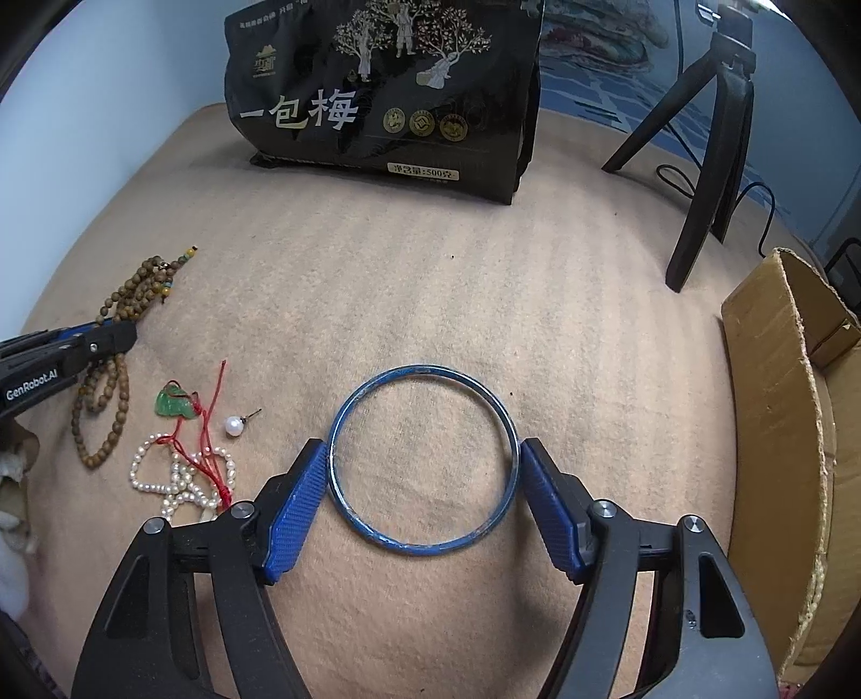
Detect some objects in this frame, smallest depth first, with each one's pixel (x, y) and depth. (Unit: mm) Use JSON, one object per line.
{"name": "white pearl bracelet", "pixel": [181, 489], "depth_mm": 109}
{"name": "pearl earring", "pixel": [234, 425], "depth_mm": 121}
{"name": "green jade pendant", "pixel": [172, 401], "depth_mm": 129}

